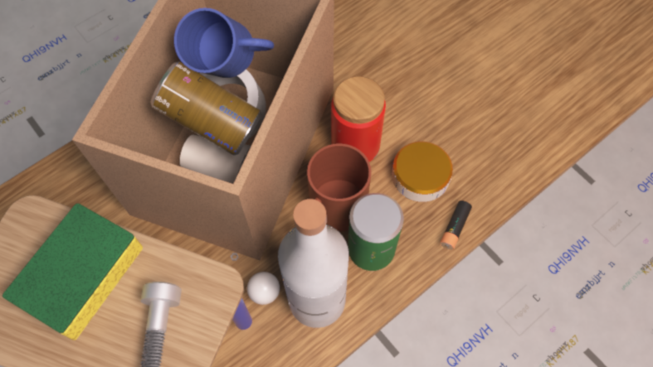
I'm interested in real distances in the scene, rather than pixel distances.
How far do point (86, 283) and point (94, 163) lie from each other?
0.599 ft

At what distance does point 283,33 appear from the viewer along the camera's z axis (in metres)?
0.895

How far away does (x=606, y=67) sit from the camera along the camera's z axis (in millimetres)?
1008

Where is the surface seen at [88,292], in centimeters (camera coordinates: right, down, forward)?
(-23.1, 10.6, 62.1)

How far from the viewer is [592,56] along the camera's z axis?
101.7 cm

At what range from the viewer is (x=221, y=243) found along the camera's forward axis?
0.865m

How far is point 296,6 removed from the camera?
2.728 ft

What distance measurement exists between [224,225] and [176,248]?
0.117 metres

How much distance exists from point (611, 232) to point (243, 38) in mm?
1377

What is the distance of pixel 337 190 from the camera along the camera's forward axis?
0.916 meters

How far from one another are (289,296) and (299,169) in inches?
9.51

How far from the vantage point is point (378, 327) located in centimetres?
83.6

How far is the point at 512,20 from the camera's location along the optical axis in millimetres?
1050

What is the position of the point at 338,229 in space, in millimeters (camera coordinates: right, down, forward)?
(16, 64, 883)

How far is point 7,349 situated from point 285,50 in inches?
20.92

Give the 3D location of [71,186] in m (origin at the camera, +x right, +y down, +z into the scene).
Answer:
(-0.369, 0.005, 0.926)

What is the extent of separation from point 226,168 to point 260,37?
0.677 feet

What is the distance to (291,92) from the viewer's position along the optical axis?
2.473 ft
